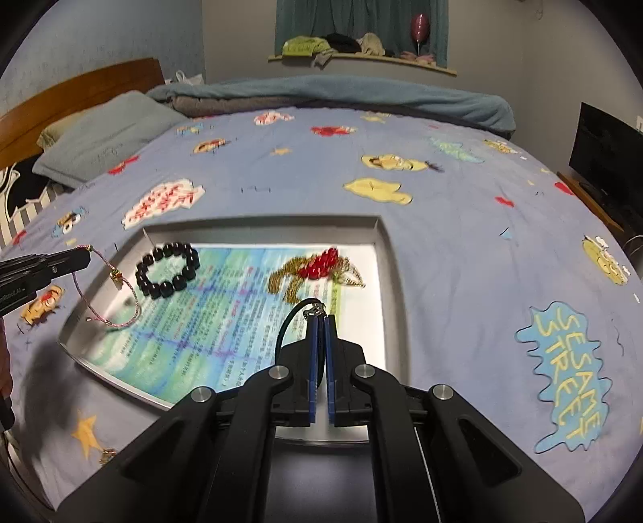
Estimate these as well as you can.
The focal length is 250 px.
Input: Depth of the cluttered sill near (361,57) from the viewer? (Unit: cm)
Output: roughly 152 centimetres
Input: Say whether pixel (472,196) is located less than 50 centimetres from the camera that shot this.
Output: yep
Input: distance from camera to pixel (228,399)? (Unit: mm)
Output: roughly 70 millimetres
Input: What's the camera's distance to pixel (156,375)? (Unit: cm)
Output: roughly 15 centimetres
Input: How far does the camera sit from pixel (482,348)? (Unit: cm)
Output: roughly 15 centimetres
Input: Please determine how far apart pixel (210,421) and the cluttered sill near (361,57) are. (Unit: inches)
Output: roughly 92 inches
